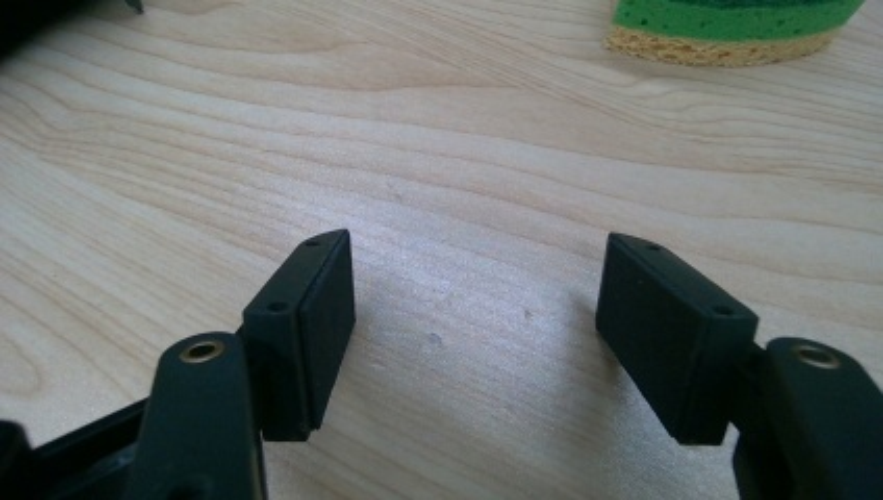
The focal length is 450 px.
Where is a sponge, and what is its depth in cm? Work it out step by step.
Location: (686, 32)
Opposite edges: (611, 33), (834, 33)
Size in pixels = 834 - 611 = 223 px
True size ~ 7.4 cm
Distance = focal length * true size / size in pixels = 450 * 7.4 / 223 = 14.9 cm
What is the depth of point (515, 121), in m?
0.139
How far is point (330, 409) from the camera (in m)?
0.099
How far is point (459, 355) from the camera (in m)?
0.105
